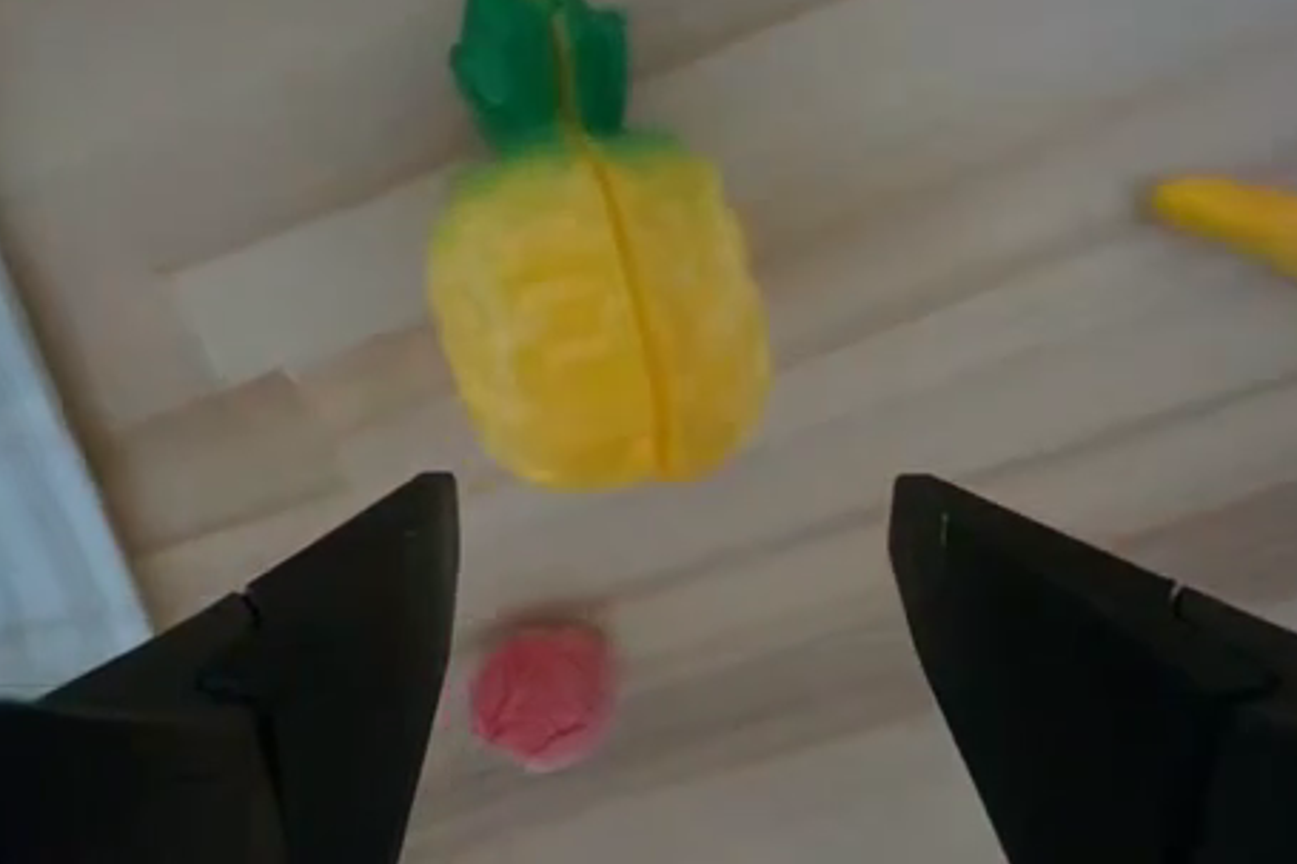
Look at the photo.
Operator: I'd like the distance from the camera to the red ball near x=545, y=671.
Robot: Approx. 7.0 in
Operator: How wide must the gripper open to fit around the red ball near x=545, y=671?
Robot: Approx. 1.1 in
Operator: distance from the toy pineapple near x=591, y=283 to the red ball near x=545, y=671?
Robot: Approx. 3.5 in
